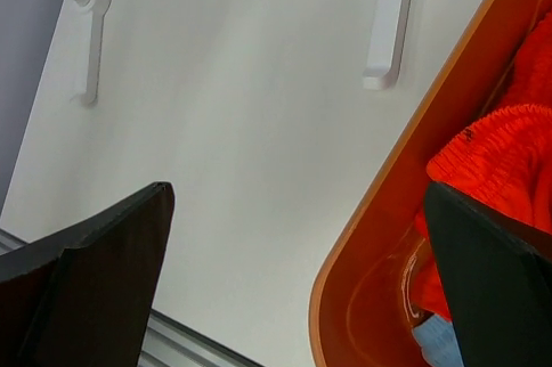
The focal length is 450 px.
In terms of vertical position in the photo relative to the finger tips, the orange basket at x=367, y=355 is further down.
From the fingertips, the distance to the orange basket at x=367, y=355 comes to 21.9 cm.
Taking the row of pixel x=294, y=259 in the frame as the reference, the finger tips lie above it.
